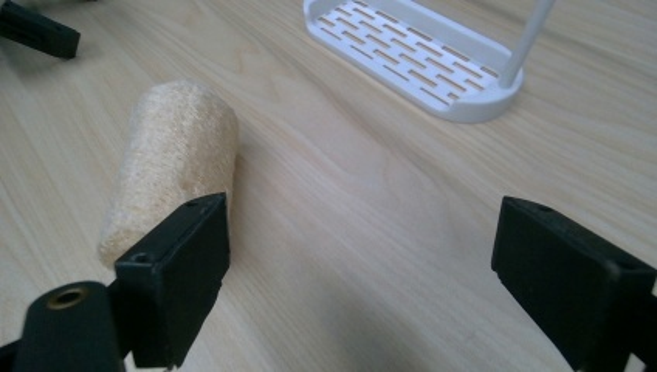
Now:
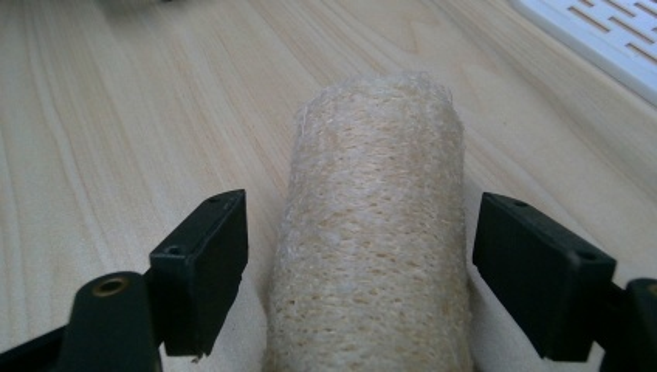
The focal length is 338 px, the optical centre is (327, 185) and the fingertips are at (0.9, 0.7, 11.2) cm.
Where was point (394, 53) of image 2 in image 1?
[226, 74]
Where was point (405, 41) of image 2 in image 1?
[234, 66]
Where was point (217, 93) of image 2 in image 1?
[103, 116]
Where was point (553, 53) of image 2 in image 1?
[330, 61]
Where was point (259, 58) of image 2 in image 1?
[134, 90]
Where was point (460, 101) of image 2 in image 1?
[267, 98]
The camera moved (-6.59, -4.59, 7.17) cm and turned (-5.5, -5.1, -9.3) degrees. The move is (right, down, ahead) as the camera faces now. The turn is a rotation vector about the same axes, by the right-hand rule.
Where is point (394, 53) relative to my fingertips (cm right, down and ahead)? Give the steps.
In image 1: (226, 74)
Lens distortion: small
Corrected for the turn = (226, 74) rotated by (5.5, 5.1, 9.3) degrees = (277, 27)
Shift in x = 277 − 394 = -117 px
Pixels from centre = 277 − 327 = -50 px
Depth = (focal length × move right − pixels from centre × move ahead) ÷ shift = (338 × (-6.59) − (-50) × 7.17) ÷ (-117) = (-2227.42 − (-358.5)) ÷ (-117) = -1868.92 ÷ (-117) = 16.0 cm
Right of the camera = (x − centre x) × depth ÷ focal length = (394 − 327) × 16.0 ÷ 338 = 3.2 cm
Down from the camera = (y − centre y) × depth ÷ focal length = (53 − 185) × 16.0 ÷ 338 = -6.2 cm
From the fingertips = (right, down, depth) − fingertips = (3.2, -6.2, 16.0) − (0.9, 0.7, 11.2) = (2.3, -6.9, 4.8) cm
Would closing now pinch that exact spot? no
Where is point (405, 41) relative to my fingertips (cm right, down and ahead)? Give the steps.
In image 1: (234, 66)
Lens distortion: small
Corrected for the turn = (234, 66) rotated by (5.5, 5.1, 9.3) degrees = (286, 19)
Shift in x = 286 − 405 = -119 px
Pixels from centre = 286 − 327 = -41 px
Depth = (focal length × move right − pixels from centre × move ahead) ÷ shift = (338 × (-6.59) − (-41) × 7.17) ÷ (-119) = (-2227.42 − (-293.97)) ÷ (-119) = -1933.45 ÷ (-119) = 16.2 cm
Right of the camera = (x − centre x) × depth ÷ focal length = (405 − 327) × 16.2 ÷ 338 = 3.7 cm
Down from the camera = (y − centre y) × depth ÷ focal length = (41 − 185) × 16.2 ÷ 338 = -6.9 cm
From the fingertips = (right, down, depth) − fingertips = (3.7, -6.9, 16.2) − (0.9, 0.7, 11.2) = (2.8, -7.6, 5.0) cm
Would closing now pinch that exact spot? no
